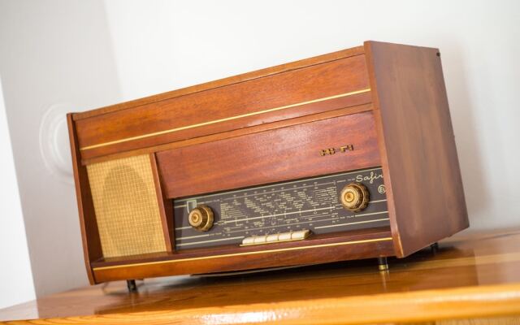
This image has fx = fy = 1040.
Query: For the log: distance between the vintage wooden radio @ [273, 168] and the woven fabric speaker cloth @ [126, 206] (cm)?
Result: That's roughly 29.7 centimetres.
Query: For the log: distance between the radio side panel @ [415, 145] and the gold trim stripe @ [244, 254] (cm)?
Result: That's roughly 32.2 centimetres.
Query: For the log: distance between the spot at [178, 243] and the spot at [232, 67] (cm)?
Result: That's roughly 51.5 centimetres.
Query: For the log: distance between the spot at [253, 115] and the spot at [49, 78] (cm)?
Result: That's roughly 65.4 centimetres.
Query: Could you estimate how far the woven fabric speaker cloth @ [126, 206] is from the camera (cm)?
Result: 181.6 centimetres or so.
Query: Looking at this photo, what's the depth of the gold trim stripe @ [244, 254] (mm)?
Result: Looks like 1672 millimetres.
